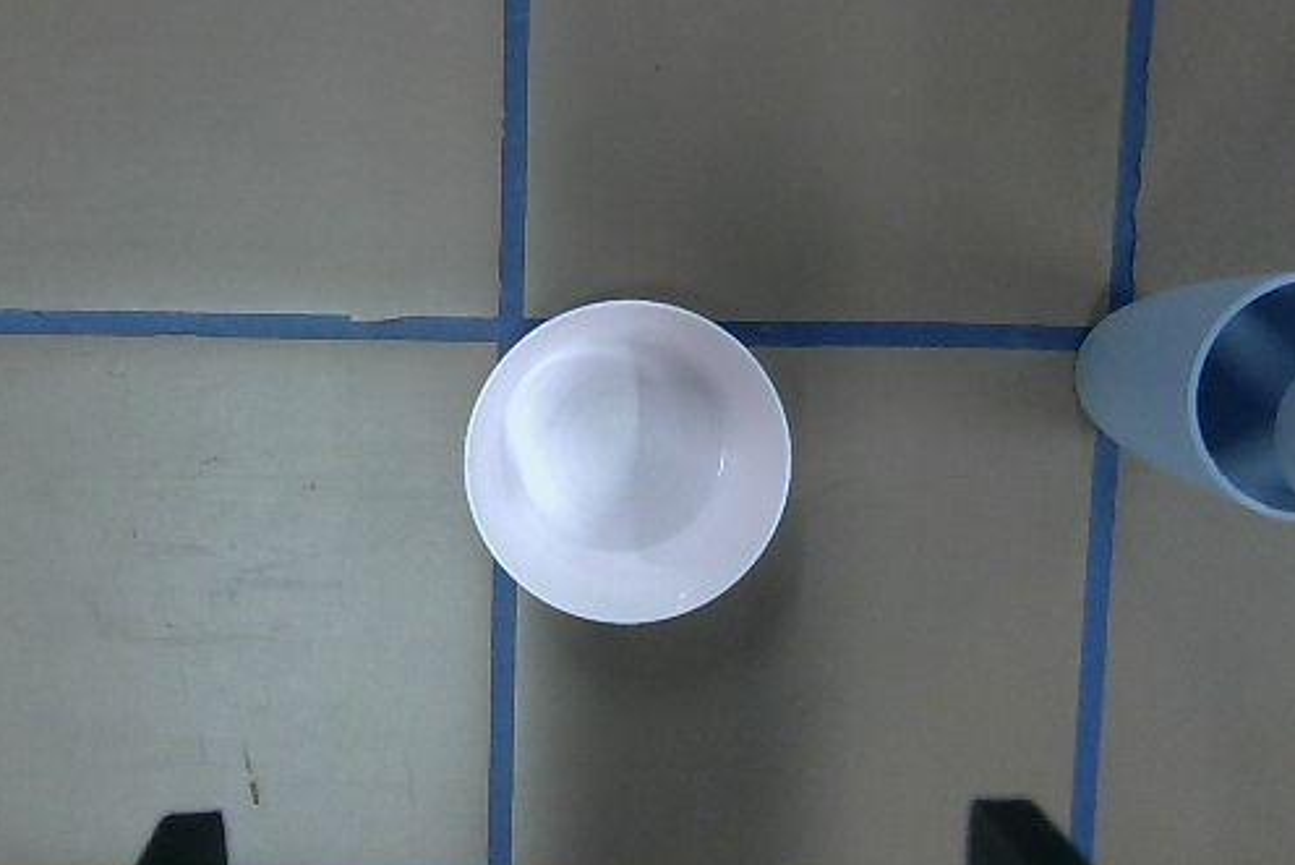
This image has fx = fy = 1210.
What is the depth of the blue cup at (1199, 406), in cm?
41.6
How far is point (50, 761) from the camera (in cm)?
50.6
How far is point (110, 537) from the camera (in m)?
0.49
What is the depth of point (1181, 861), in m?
0.50
